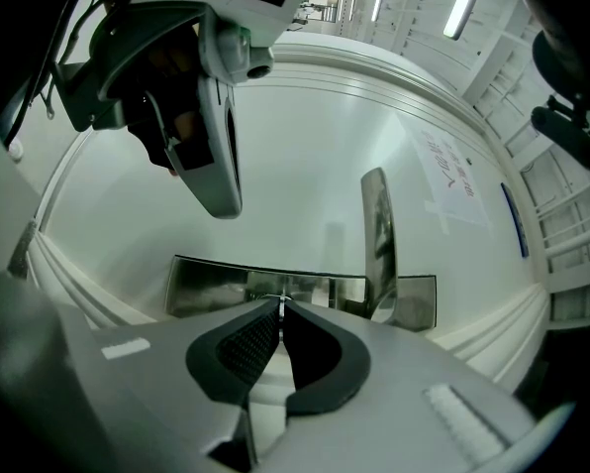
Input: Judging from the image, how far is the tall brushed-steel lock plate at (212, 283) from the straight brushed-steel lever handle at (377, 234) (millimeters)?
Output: The distance is about 162 mm.
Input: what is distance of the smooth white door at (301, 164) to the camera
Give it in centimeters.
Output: Its depth is about 19.7 cm.
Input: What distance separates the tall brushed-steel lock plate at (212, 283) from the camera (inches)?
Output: Around 5.7 in.
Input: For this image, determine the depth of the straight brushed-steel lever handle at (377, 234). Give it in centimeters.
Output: Maybe 10.4 cm.
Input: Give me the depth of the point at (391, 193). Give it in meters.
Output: The camera is 0.193 m from the point at (391, 193).
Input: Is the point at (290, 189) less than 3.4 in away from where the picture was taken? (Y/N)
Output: N
